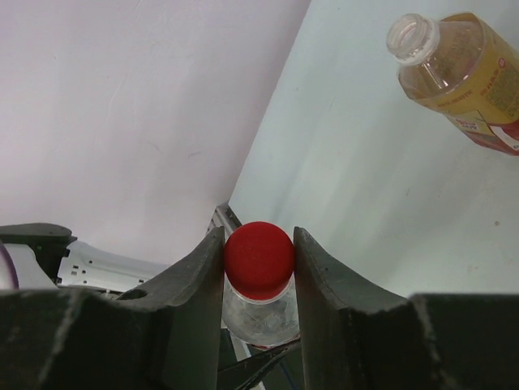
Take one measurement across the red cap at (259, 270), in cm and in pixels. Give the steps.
Physical span ≈ 3.1 cm
Edges: (257, 222), (261, 299)
Span in the image = √((261 - 257)² + (299 - 222)²) = 77 px
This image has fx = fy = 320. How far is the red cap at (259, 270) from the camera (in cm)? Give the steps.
Distance = focal length × physical span / span in the image = 320 × 3.1 / 77 = 12.9 cm
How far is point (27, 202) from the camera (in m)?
0.711
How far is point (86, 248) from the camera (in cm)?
52.1
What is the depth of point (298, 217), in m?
0.568
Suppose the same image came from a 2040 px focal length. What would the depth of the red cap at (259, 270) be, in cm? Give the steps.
Distance = focal length × physical span / span in the image = 2040 × 3.1 / 77 = 82.1 cm
